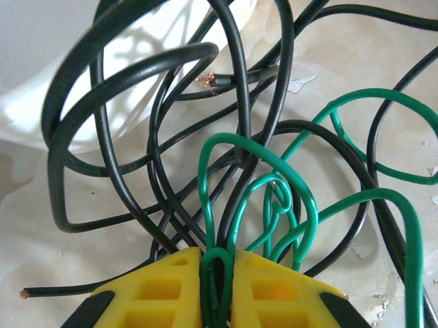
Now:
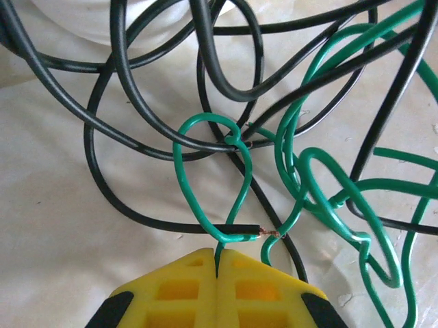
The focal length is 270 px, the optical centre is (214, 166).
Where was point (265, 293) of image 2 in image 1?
on the gripper
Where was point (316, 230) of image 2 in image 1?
hidden
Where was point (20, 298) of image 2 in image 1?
out of view
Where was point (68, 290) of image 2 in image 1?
out of view
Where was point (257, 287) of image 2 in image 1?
on the gripper
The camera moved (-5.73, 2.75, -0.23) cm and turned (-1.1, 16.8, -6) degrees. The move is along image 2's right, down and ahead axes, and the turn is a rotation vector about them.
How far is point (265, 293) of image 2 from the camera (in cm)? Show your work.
Same point in image 1: it moves with the camera, so can't triangulate
Depth by eye: about 7.2 cm
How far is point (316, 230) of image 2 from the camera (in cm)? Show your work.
Same point in image 1: hidden, so can't triangulate
Depth by eye: about 11.3 cm
